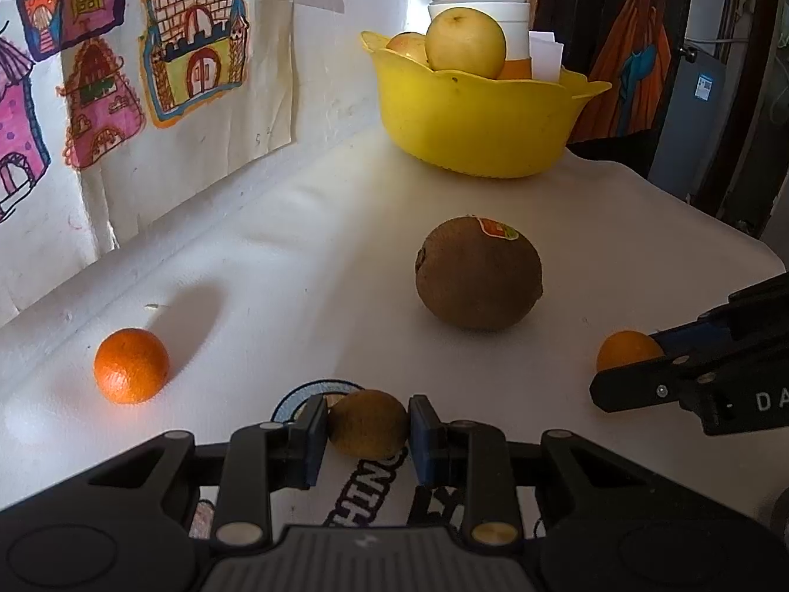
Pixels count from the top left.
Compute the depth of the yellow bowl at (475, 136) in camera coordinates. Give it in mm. Around 297 millimetres.
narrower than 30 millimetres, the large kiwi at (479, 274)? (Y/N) N.
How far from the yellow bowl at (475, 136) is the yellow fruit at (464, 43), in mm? Around 75 millimetres.
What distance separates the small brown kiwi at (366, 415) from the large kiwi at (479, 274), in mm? Around 85 millimetres.
